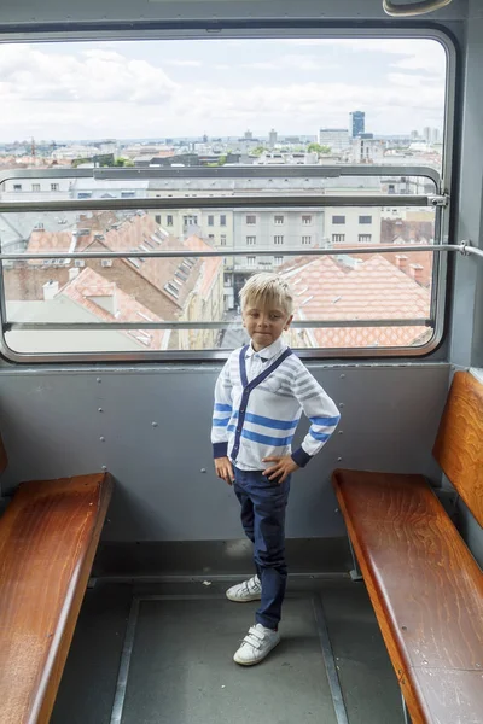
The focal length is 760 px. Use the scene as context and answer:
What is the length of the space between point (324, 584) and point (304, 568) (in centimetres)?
12

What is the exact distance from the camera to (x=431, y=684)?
2.07 m

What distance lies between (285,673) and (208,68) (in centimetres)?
233

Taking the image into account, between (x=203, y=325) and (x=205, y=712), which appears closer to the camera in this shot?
(x=205, y=712)

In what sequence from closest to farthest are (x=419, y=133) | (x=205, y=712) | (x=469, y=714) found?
(x=469, y=714), (x=205, y=712), (x=419, y=133)

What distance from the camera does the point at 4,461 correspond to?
3.22m

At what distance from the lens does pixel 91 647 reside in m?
2.92

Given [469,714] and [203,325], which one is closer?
[469,714]

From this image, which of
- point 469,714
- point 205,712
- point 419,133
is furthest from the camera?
point 419,133

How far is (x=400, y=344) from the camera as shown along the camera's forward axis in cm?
330

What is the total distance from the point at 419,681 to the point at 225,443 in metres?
1.12

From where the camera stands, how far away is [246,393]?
8.88 feet

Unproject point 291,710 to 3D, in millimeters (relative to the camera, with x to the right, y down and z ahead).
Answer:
(171, 1189, 2592)

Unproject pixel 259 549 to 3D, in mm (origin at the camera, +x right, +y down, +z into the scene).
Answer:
(65, 700, 2830)

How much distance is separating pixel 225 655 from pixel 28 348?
151cm

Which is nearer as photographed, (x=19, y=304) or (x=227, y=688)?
(x=227, y=688)

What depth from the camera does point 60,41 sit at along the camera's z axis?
3.00m

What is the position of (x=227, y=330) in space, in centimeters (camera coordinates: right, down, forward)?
(-6, -14, 324)

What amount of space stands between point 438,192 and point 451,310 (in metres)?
0.50

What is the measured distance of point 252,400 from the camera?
270cm

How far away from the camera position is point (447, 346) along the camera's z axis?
10.8 ft

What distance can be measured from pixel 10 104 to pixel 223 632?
2.26 m

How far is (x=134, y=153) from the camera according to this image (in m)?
3.04
